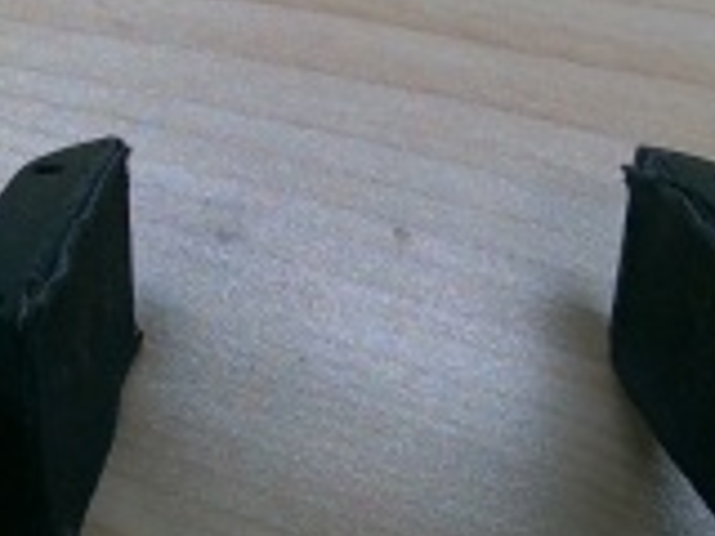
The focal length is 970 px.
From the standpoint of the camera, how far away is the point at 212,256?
11.2 cm

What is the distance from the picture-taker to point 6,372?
6.6 centimetres

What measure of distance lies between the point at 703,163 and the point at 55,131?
0.245 ft

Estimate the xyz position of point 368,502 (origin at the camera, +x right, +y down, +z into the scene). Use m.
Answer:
(0.001, 0.024, 0.102)

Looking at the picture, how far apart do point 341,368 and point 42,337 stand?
0.150 feet

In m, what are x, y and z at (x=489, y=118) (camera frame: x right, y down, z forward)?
(0.016, -0.019, 0.123)

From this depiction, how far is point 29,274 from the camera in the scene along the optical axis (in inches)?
2.71

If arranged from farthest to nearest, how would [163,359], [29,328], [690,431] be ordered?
[163,359] > [690,431] > [29,328]

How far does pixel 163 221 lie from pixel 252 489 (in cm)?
3.3

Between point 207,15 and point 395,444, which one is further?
point 207,15

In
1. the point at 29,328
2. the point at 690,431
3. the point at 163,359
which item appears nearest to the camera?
the point at 29,328

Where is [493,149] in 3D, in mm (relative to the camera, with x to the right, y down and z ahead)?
(17, -15, 121)

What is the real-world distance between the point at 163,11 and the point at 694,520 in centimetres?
8.8

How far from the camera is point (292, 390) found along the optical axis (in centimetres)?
10.6

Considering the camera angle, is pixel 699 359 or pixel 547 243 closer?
pixel 699 359

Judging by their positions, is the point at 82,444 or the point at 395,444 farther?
the point at 395,444

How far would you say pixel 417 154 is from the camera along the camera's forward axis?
120 mm

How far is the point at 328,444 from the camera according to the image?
0.342ft

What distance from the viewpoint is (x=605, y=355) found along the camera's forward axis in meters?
0.111

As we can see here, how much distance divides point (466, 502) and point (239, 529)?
23mm

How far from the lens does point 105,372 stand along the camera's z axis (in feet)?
0.272

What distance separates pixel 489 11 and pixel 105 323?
0.073 m

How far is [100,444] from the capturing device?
8.2cm
